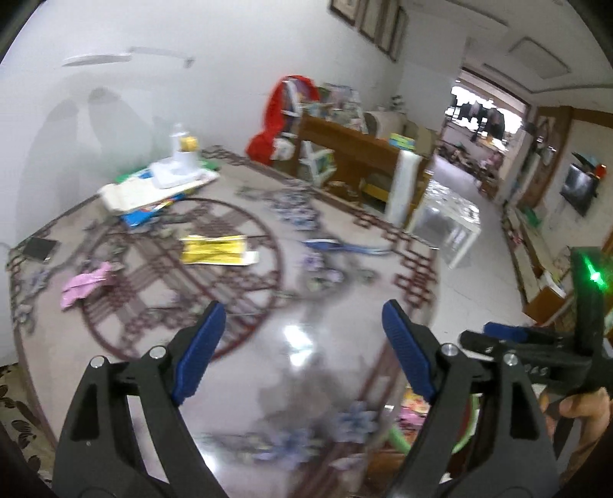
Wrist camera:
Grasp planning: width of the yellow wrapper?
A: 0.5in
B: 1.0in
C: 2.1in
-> C
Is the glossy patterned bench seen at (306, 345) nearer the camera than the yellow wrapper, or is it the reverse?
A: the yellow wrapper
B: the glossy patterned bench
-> B
